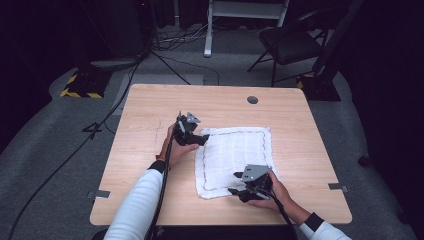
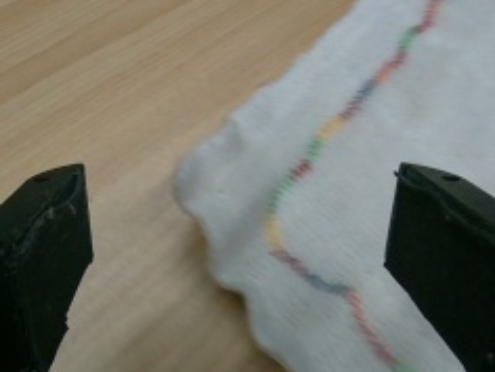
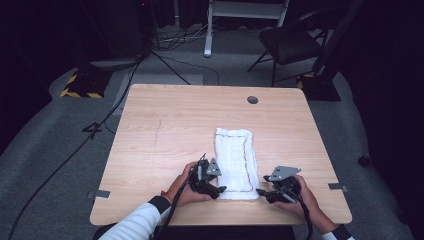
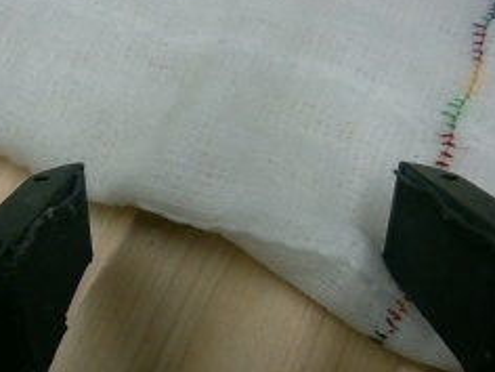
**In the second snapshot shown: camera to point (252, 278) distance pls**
~0.134 metres.

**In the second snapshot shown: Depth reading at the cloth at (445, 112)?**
~0.178 metres.

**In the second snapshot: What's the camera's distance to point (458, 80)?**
~0.188 metres.

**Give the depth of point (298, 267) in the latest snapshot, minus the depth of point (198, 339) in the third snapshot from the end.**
-0.026 metres.

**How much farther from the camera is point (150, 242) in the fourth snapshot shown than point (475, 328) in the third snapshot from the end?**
0.031 metres.

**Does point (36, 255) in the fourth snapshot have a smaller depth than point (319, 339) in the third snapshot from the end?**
Yep.

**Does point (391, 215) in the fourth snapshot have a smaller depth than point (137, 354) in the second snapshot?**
Yep.

